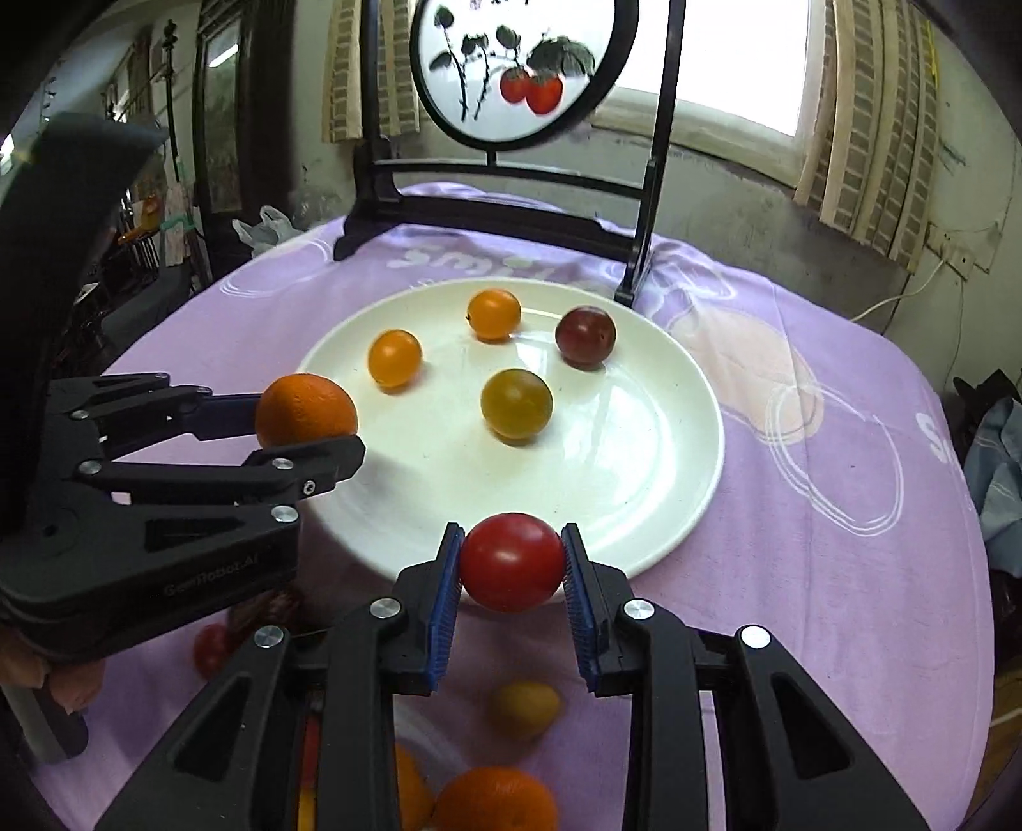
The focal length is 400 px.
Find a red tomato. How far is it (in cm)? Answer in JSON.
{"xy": [512, 555], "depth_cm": 10.3}
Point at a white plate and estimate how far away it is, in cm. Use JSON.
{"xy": [626, 459], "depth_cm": 21.7}
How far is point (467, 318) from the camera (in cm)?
27.6
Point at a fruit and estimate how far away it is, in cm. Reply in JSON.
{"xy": [299, 408], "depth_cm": 13.3}
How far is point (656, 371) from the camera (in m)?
0.256
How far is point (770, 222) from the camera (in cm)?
69.1
